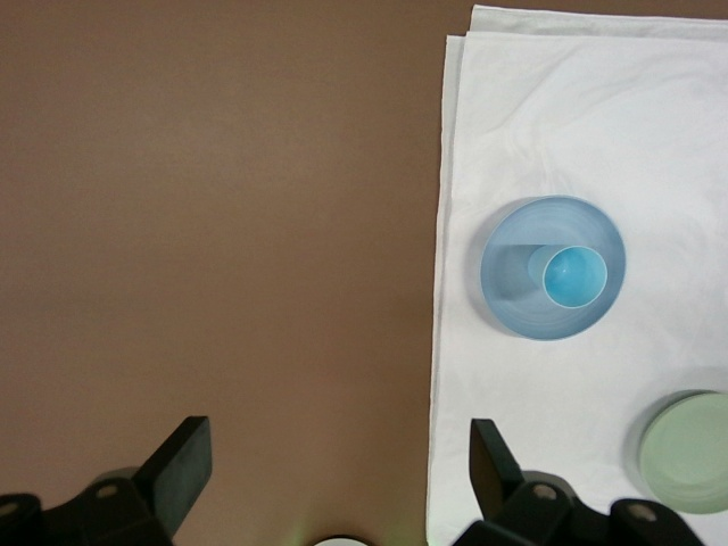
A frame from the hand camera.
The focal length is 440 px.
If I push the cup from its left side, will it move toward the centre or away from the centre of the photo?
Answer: Away from the centre.
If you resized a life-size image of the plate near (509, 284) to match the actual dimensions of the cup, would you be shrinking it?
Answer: Yes.
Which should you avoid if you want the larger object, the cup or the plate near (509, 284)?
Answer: The cup.
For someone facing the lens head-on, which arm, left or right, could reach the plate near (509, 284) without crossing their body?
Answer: Left.
